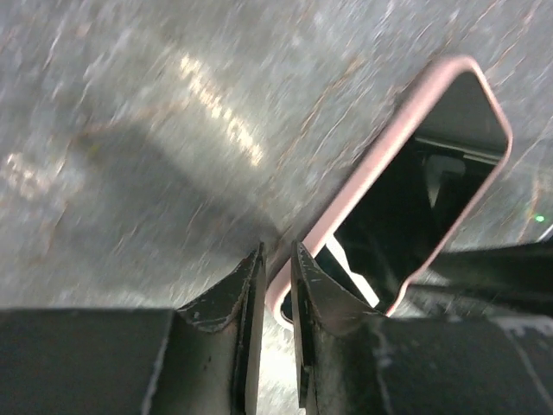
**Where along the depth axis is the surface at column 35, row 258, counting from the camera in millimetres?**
113 mm.

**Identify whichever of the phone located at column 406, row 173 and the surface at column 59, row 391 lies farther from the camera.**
the phone located at column 406, row 173

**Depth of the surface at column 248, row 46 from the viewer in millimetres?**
I'd say 120 mm.

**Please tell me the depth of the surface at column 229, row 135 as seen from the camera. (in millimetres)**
About 128 mm from the camera.

